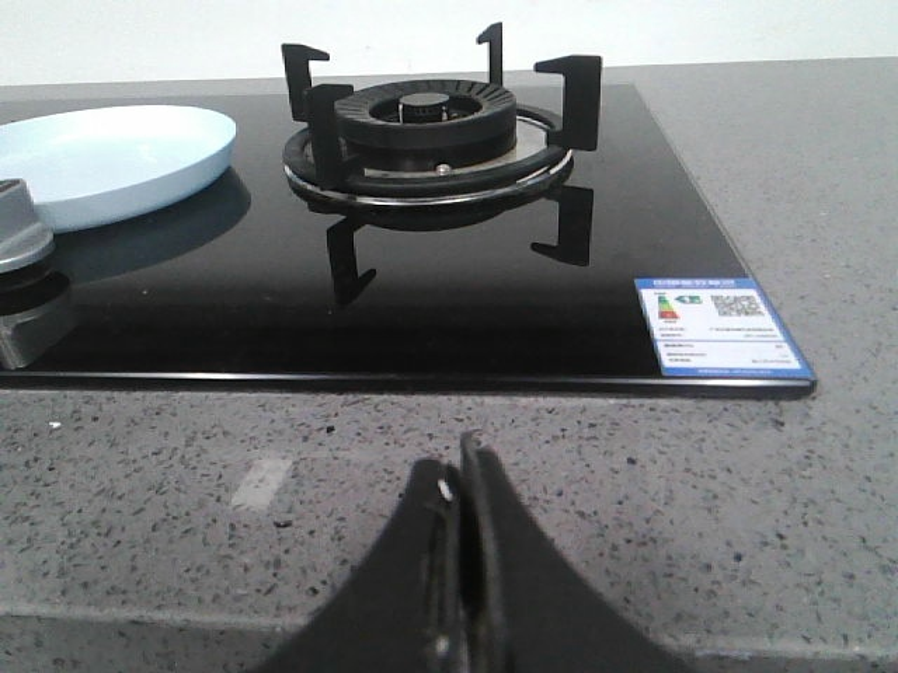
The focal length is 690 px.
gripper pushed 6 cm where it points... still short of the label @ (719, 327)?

yes

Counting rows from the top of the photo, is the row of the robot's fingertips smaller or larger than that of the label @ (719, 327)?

larger

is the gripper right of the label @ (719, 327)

no

